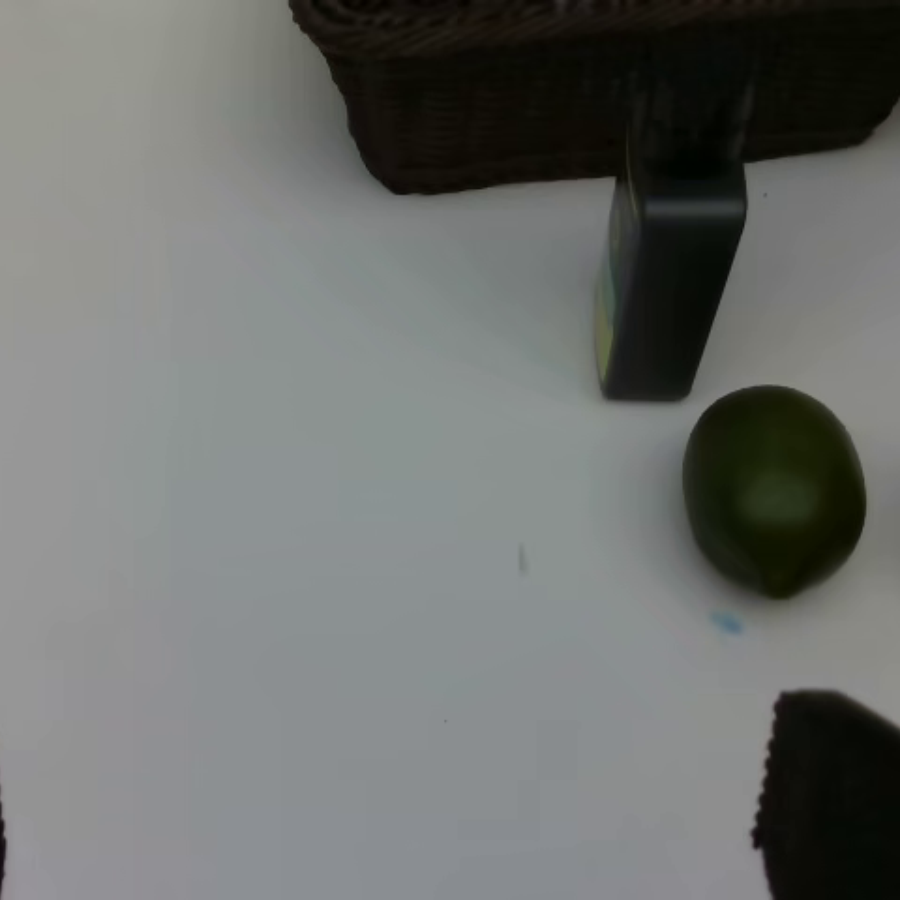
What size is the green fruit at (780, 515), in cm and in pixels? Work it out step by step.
Physical span: about 7.3 cm
Endpoints: (749, 388), (799, 590)
Span in pixels = sqrt((799 - 749)^2 + (590 - 388)^2) = 208 px
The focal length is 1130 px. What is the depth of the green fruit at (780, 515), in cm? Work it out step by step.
Depth = focal length * physical span / span in pixels = 1130 * 7.3 / 208 = 39.7 cm
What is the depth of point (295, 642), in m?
0.393
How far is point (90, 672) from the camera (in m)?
0.389
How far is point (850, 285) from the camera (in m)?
0.477
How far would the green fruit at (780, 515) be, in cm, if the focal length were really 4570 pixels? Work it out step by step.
Depth = focal length * physical span / span in pixels = 4570 * 7.3 / 208 = 160.4 cm
